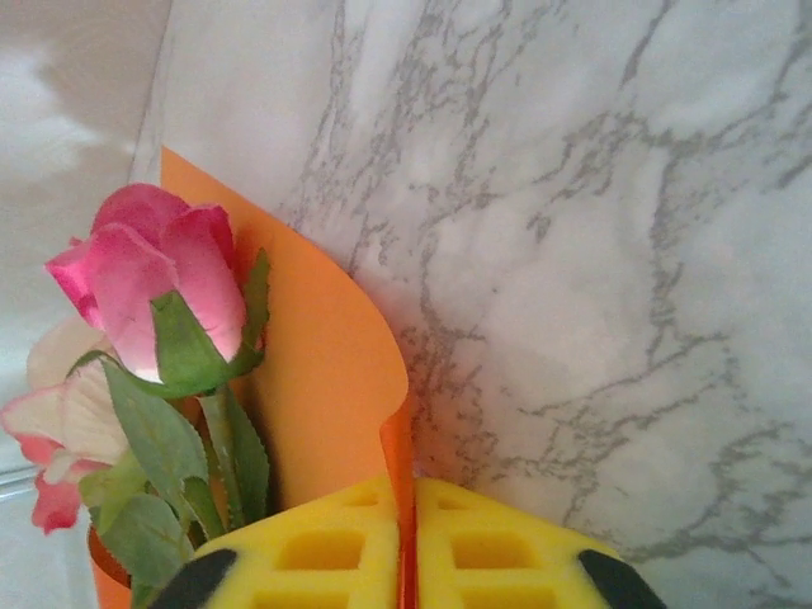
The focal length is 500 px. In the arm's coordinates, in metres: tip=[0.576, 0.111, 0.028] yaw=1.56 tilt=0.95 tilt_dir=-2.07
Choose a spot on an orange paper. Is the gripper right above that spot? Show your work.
Orange paper: pixel (331, 381)
Where the gripper would land: (439, 490)
Gap right in the picture ~ -0.036 m
Gap up in the picture ~ 0.017 m
Picture right, in the arm's axes = (cos(yaw), sin(yaw)) = (cos(1.56), sin(1.56)) = (0.011, 1.000)
Picture up, in the arm's axes = (-sin(yaw), cos(yaw)) = (-1.000, 0.011)
Move = gap right * picture right + gap up * picture up = -0.036 * (0.011, 1.000) + 0.017 * (-1.000, 0.011) = (-0.017, -0.036) m
New position = tip + move = (0.576, 0.111) + (-0.017, -0.036) = (0.559, 0.075) m
Length of the move = sqrt((-0.017)**2 + (-0.036)**2) = 0.040 m
Lined up (within 0.02 m)? 0.040 >= 0.02, so no
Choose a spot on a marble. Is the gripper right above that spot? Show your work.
Marble: pixel (560, 187)
Where the gripper would land: (439, 490)
Gap right in the picture ~ 0.026 m
Gap up in the picture ~ 0.054 m
Picture right, in the arm's axes = (cos(yaw), sin(yaw)) = (cos(1.56), sin(1.56)) = (0.011, 1.000)
Picture up, in the arm's axes = (-sin(yaw), cos(yaw)) = (-1.000, 0.011)
Move = gap right * picture right + gap up * picture up = 0.026 * (0.011, 1.000) + 0.054 * (-1.000, 0.011) = (-0.054, 0.027) m
New position = tip + move = (0.576, 0.111) + (-0.054, 0.027) = (0.522, 0.138) m
Length of the move = sqrt((-0.054)**2 + 0.027**2) = 0.060 m
Lined up (within 0.02 m)? 0.060 >= 0.02, so no
